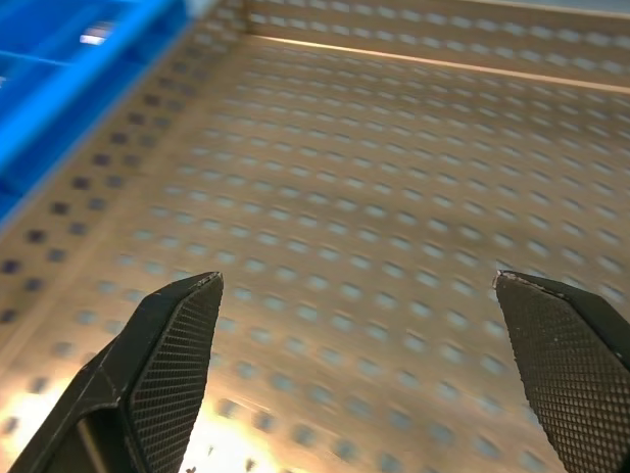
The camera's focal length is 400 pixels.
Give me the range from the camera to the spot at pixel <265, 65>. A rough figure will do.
13 in
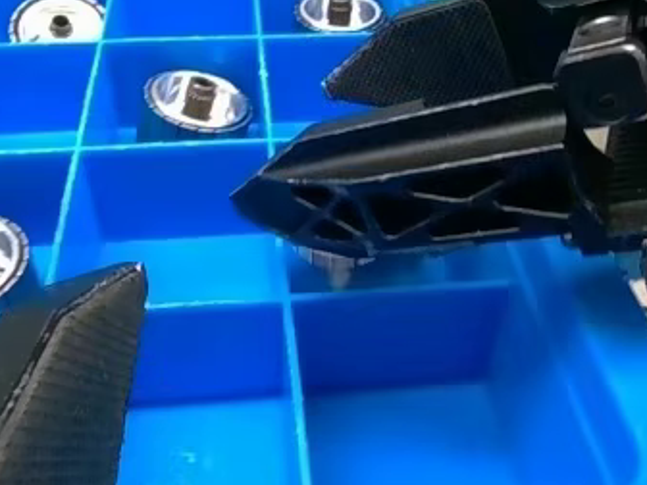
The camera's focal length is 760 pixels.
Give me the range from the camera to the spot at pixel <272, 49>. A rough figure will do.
9 in
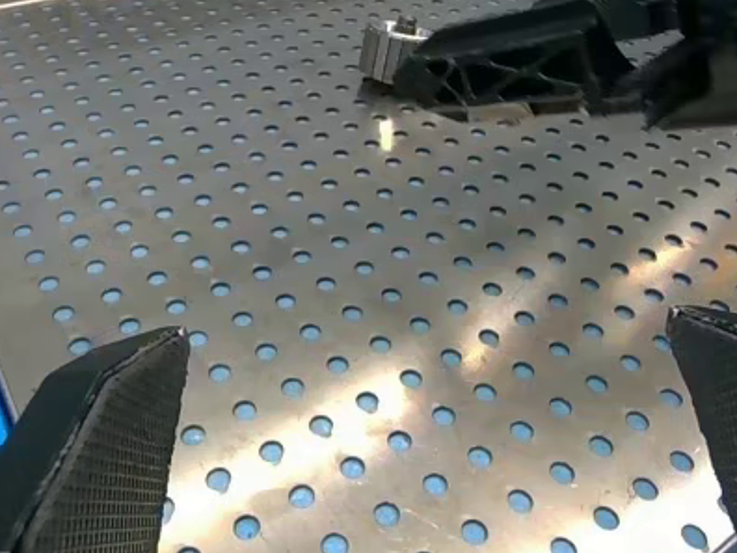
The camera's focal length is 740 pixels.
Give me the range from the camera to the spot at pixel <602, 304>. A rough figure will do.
9 in
